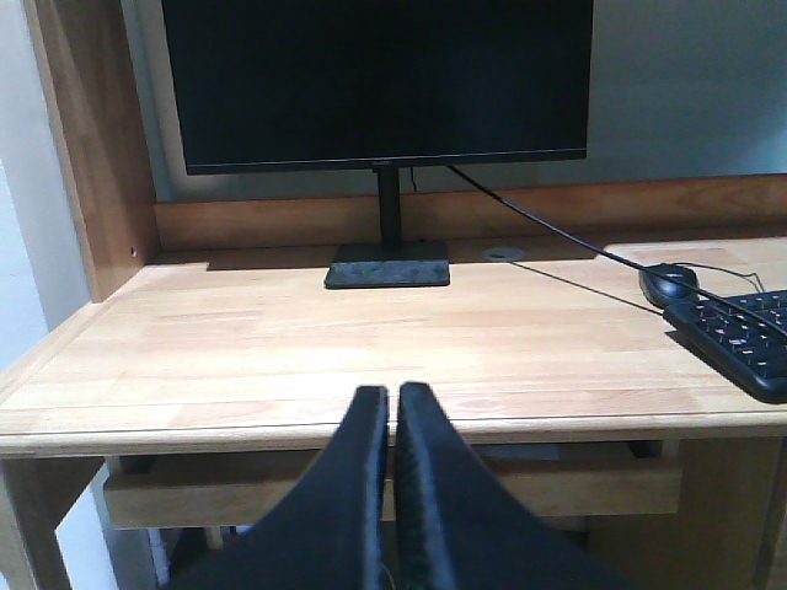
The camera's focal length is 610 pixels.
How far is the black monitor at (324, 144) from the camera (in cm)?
79.8
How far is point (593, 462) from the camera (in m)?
0.561
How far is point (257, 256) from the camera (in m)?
0.953
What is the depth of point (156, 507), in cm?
56.1
